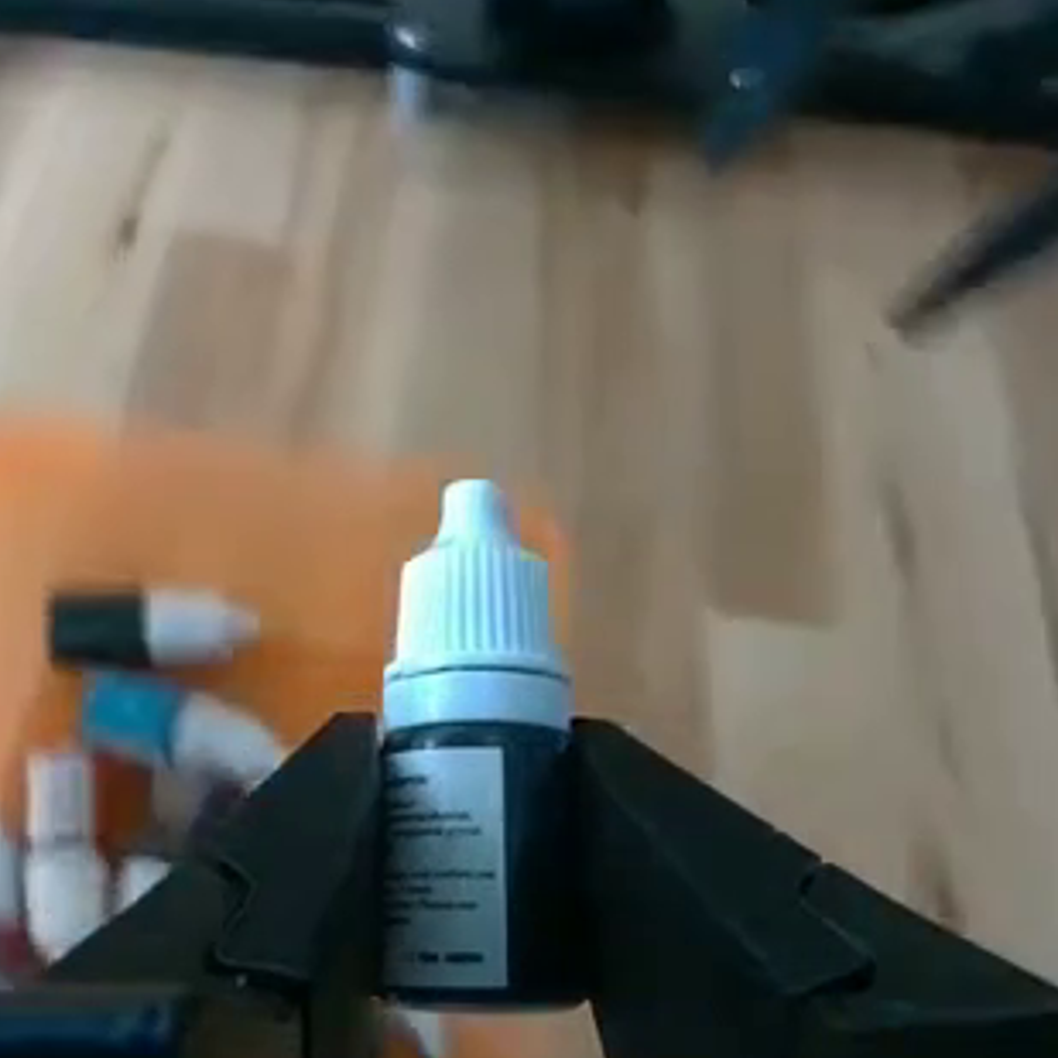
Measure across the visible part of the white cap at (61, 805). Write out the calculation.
Real span ≈ 1.9 cm
Edge pixels: (61, 751), (61, 840)
Span in the image = 840 - 751 = 89 px
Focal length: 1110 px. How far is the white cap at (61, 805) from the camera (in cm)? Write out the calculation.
Distance = focal length × real span / span in the image = 1110 × 1.9 / 89 = 23.7 cm
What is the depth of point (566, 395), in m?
0.320
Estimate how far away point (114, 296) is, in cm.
33.3
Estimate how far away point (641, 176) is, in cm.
36.9
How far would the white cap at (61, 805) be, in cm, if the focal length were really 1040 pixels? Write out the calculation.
Distance = focal length × real span / span in the image = 1040 × 1.9 / 89 = 22.2 cm
